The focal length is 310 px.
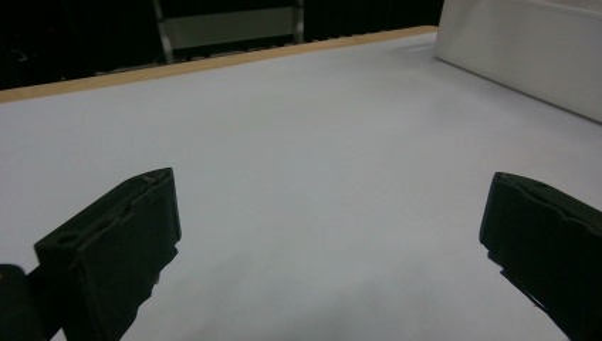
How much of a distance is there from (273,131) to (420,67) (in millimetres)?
262

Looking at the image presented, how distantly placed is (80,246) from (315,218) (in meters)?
0.16

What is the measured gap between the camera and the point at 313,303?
0.16 metres

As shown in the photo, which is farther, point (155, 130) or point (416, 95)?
point (416, 95)

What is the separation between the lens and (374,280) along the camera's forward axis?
17.2cm

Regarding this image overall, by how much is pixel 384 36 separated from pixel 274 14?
1.36m

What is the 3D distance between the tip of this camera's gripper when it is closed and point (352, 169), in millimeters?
139

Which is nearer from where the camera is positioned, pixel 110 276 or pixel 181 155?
pixel 110 276

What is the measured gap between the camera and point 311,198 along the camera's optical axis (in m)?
0.22

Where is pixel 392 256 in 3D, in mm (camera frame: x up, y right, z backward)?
(-51, 55, -185)

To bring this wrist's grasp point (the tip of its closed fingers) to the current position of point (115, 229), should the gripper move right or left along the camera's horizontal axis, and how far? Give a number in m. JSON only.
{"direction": "left", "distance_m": 0.047}

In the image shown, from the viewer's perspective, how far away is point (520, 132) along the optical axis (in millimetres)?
300

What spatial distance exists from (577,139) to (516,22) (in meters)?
0.15

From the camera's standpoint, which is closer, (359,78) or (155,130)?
(155,130)

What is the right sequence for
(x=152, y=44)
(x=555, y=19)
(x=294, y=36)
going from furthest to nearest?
(x=294, y=36) > (x=152, y=44) > (x=555, y=19)

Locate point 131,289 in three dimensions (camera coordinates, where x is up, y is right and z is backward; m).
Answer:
(-0.026, -0.038, -0.068)

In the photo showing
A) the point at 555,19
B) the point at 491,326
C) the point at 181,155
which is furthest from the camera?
the point at 555,19

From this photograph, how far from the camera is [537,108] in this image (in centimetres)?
34.1

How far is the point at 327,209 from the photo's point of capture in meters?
0.21

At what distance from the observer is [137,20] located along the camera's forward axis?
1.45 metres

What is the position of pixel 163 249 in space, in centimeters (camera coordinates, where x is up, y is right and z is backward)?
(-2.1, -3.6, -8.0)

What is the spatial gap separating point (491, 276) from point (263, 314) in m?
0.13

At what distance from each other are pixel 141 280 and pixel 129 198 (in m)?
0.02

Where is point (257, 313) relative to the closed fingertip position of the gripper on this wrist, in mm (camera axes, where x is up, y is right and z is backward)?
(-65, -32, -43)

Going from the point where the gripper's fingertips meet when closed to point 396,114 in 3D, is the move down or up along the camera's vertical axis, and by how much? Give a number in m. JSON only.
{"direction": "up", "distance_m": 0.067}

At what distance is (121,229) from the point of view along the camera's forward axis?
0.209 ft

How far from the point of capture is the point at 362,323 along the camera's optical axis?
15.4cm
